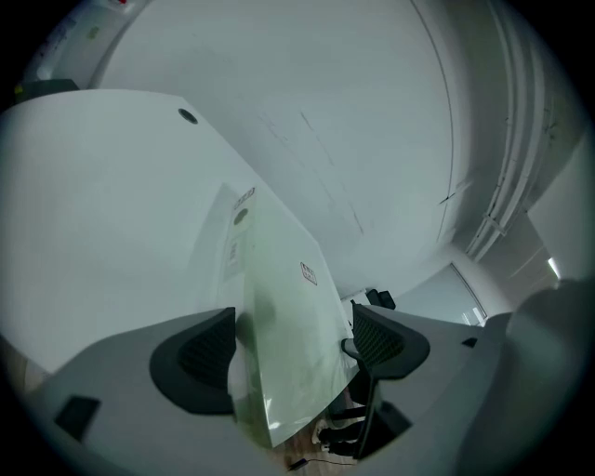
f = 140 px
If you measured straight from the spot at pixel 382,219 to the spot at pixel 226,150 with a ruler, what would you get in millimetres?
=> 1105 mm.
If you measured straight from the spot at pixel 205,177 to the spot at pixel 328,110 with a ruler, what would you get in millimetres?
=> 618 mm.
If you measured straight from the spot at pixel 412,205 to the spot at pixel 319,187 with a ruler, what would you get in millimetres?
=> 857 mm.
What depth does the camera see the spot at pixel 319,187 at in millimetres?
=> 760 mm.
For my depth test, please say which of the spot at pixel 184,165 and the spot at pixel 412,205 is the farther object.
=> The spot at pixel 412,205.
Give the depth of the spot at pixel 328,110 relative to the camera. Give it in millimetres.
=> 498 mm.
Estimate depth: the spot at pixel 382,219. Give it in millimetres.
=> 1007 mm.
